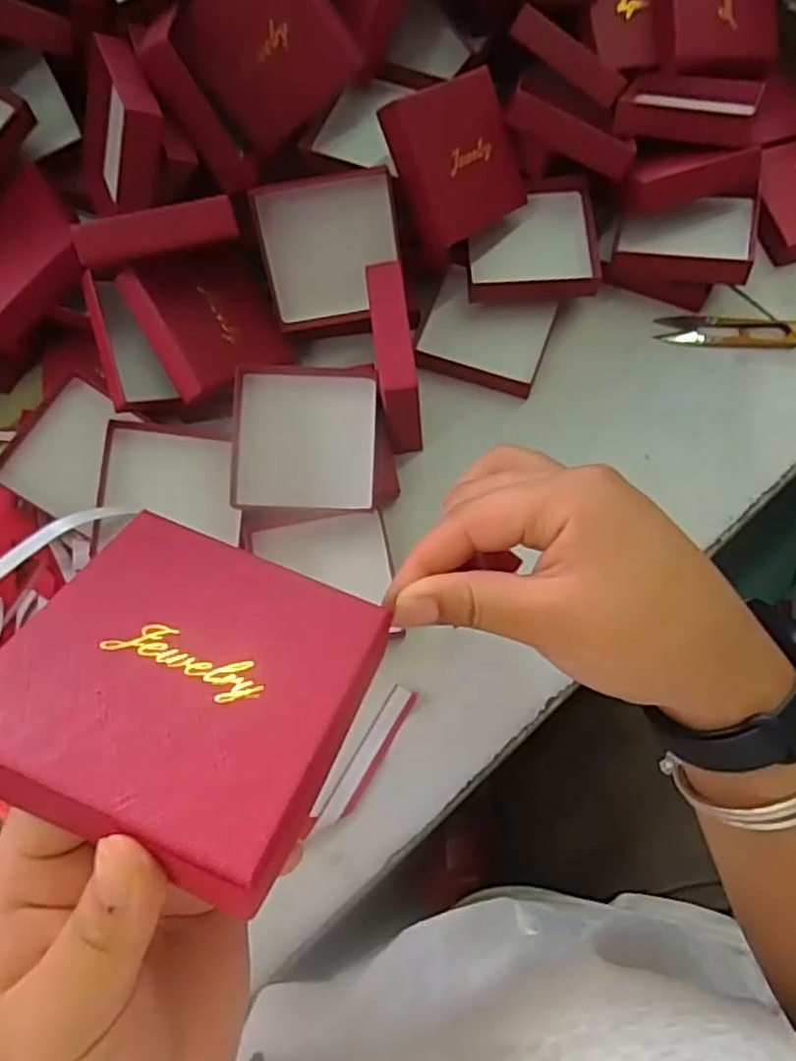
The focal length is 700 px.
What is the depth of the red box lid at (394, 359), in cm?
46.3
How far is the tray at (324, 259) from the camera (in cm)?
47.9
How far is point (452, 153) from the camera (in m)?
0.454
